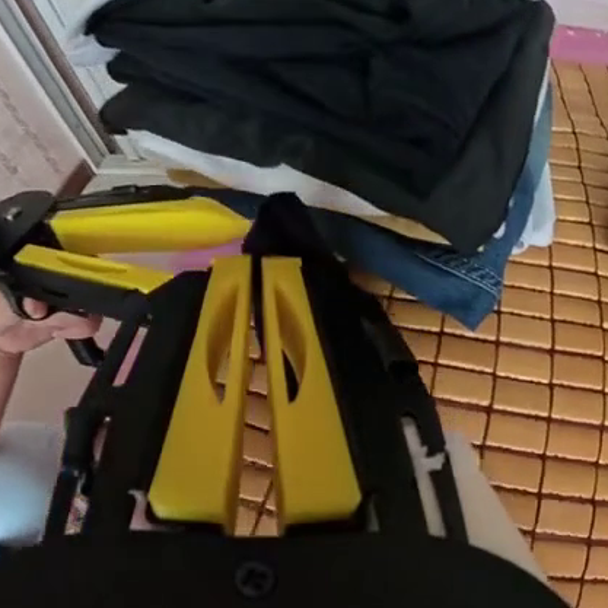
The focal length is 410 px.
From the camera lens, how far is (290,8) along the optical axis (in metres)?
0.18

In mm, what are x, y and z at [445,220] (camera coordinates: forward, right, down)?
(224, 82, -45)

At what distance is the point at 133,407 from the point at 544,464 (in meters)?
0.31

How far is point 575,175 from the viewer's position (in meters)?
0.41

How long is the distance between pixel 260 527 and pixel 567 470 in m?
0.23

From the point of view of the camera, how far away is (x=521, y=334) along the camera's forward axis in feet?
1.08

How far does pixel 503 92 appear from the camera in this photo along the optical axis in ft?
0.67

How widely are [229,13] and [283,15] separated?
0.04 metres

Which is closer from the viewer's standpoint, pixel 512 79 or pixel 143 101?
pixel 512 79

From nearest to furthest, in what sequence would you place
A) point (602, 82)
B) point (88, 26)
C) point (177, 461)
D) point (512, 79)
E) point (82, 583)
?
1. point (82, 583)
2. point (177, 461)
3. point (512, 79)
4. point (88, 26)
5. point (602, 82)

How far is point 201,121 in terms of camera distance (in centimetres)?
28.1

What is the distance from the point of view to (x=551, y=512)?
0.828ft

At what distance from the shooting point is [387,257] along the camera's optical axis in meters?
0.30

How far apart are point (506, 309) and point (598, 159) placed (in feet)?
0.86

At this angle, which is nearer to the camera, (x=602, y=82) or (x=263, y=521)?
(x=263, y=521)

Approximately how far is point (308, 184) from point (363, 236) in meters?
0.06

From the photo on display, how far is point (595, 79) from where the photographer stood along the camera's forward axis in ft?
1.63

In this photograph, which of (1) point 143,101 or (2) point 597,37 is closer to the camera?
(1) point 143,101

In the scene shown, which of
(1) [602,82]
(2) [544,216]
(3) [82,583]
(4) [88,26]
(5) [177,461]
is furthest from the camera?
(1) [602,82]

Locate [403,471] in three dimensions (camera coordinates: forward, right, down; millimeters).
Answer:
(67, 17, 29)

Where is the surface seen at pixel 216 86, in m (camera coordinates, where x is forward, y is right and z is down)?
(0.230, -0.053, -0.136)

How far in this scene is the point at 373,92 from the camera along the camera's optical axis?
19.0cm

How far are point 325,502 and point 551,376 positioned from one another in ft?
1.04
